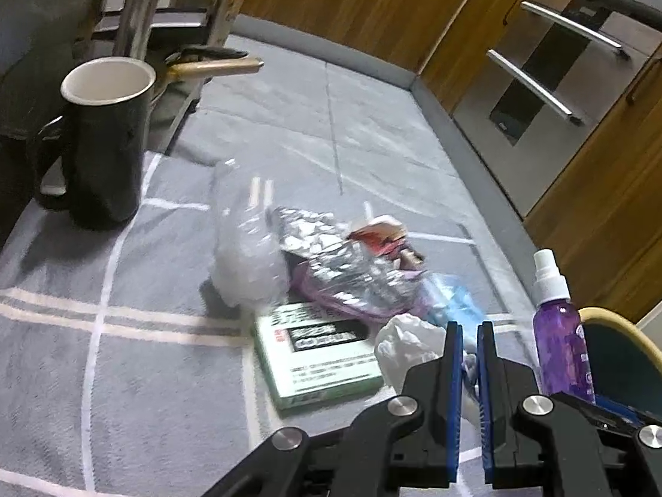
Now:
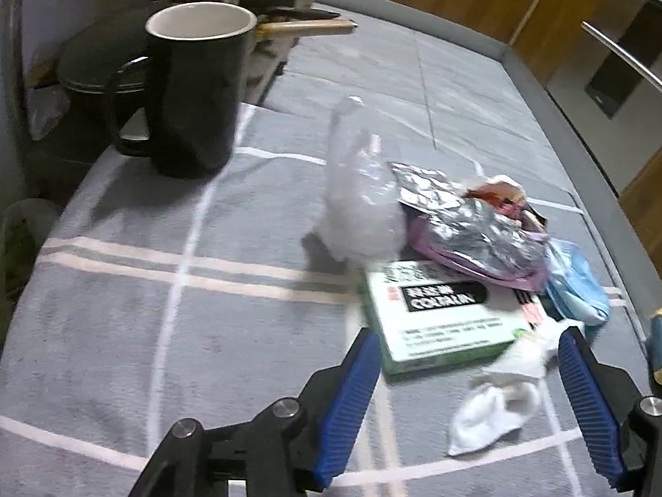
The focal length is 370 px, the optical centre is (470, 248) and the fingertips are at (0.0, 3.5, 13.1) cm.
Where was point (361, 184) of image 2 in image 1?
[241, 238]
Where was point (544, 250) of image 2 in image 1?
[420, 287]
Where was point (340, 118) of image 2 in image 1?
[218, 181]
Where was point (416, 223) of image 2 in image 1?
[297, 269]
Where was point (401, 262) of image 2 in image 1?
[288, 305]
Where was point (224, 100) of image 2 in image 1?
[130, 153]
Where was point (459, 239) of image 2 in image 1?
[341, 280]
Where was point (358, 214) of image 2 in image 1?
[241, 265]
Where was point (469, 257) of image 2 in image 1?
[350, 297]
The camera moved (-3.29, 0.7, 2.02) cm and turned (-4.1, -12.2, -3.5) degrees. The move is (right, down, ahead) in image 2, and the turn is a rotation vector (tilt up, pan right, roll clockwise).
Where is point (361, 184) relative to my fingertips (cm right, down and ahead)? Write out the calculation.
Match in image 1: (241, 238)
Lens distortion: too large to triangulate
Depth by eye ~ 19.4 cm
Right of the camera ~ -5.9 cm
Down from the camera ~ -3.5 cm
Offset = (right, down, depth) - fingertips = (-5.9, -3.5, 19.4) - (0.0, 3.5, 13.1) = (-5.9, -7.0, 6.3) cm
Between the fingers? no
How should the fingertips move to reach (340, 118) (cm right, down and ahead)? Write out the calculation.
Match in image 1: (218, 181)
Lens distortion: too large to triangulate
Depth by eye ~ 16.3 cm
Right of the camera ~ -6.3 cm
Down from the camera ~ -6.3 cm
Offset = (right, down, depth) - fingertips = (-6.3, -6.3, 16.3) - (0.0, 3.5, 13.1) = (-6.3, -9.8, 3.2) cm
Between the fingers? no
